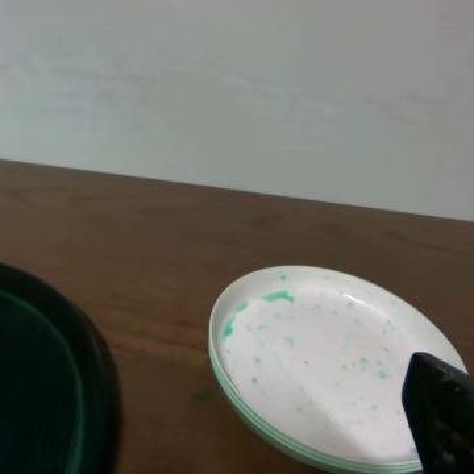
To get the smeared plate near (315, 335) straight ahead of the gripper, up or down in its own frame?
Down.
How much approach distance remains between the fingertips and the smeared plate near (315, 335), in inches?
8.3 in.
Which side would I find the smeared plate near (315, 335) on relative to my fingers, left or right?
Right.
